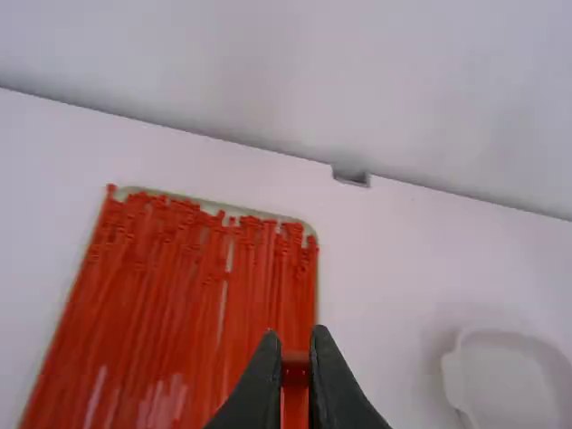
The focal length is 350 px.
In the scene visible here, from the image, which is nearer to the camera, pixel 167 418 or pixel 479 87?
pixel 167 418

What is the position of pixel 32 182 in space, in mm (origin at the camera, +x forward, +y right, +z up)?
(402, -287, 36)

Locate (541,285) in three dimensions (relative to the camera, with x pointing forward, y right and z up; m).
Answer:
(0.569, 0.425, -0.118)

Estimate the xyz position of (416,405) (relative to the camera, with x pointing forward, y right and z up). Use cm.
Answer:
(39.8, 15.1, -22.1)

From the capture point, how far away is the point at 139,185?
440 mm

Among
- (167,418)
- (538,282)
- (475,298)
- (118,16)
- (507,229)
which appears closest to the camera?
(167,418)

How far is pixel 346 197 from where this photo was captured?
0.540m

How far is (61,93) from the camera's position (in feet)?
1.597

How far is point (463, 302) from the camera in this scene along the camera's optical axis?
50.0 cm

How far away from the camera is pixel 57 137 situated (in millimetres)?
444

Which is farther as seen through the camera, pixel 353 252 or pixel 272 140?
pixel 272 140

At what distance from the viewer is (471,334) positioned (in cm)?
43.4

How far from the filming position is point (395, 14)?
396 millimetres

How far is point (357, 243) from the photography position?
500mm

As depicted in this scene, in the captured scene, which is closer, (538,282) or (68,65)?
(68,65)

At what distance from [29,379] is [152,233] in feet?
0.560

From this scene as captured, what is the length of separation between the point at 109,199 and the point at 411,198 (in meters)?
0.448

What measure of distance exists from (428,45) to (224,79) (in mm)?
258

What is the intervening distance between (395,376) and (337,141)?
340 millimetres

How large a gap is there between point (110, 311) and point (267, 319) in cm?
16.0

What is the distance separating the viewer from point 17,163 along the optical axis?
40.9 centimetres

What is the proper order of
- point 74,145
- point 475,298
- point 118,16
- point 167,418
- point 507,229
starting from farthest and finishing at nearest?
1. point 507,229
2. point 475,298
3. point 74,145
4. point 118,16
5. point 167,418

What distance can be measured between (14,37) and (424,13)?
477 mm
